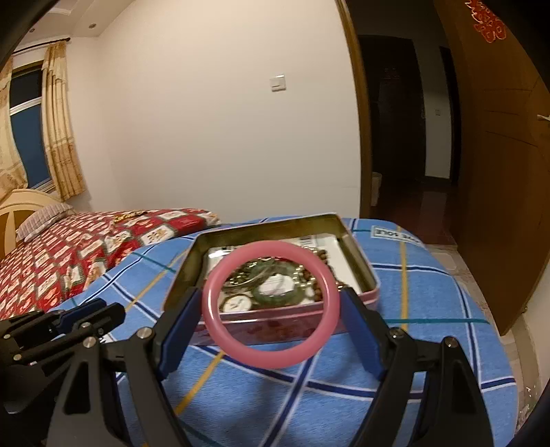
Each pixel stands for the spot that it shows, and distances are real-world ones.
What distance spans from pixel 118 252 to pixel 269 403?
429mm

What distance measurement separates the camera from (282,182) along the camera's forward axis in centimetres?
130.0

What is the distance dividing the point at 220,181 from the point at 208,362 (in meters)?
1.389

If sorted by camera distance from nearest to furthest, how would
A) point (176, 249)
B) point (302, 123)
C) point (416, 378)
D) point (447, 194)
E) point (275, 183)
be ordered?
point (416, 378)
point (176, 249)
point (302, 123)
point (275, 183)
point (447, 194)

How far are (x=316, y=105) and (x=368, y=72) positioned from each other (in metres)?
1.766

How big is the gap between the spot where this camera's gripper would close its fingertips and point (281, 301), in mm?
79

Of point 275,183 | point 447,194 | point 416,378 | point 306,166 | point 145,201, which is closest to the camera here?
point 416,378

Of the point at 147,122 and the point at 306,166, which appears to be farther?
the point at 147,122

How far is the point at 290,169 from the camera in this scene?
4.069 feet

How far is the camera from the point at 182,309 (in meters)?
0.087

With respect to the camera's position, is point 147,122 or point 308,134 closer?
point 308,134

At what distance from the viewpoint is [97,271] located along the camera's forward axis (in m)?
0.317

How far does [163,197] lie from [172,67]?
1.114 meters

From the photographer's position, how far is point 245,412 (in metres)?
0.118

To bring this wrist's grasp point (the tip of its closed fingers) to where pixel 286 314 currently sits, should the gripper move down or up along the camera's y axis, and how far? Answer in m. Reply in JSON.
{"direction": "down", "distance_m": 0.026}

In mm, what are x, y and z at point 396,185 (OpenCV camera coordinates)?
(1654, -647, 2312)

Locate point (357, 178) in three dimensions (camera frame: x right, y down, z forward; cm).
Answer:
(52.6, -33.5, 114.2)

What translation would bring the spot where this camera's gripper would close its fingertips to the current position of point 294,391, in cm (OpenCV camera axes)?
(1.9, 8.6, 0.2)

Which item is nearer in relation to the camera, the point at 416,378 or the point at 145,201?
the point at 416,378

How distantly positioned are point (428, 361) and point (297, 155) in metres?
1.251

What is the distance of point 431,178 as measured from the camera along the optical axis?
217.5 cm

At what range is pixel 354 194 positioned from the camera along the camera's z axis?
1.194 metres

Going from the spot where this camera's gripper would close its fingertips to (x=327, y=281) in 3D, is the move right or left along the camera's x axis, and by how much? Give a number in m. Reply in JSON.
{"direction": "right", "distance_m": 0.033}

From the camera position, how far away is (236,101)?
3.650ft

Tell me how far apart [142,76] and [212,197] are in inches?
49.37

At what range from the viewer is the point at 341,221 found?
0.251 m

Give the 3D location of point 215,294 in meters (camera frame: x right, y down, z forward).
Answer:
(-0.029, 0.033, 0.111)
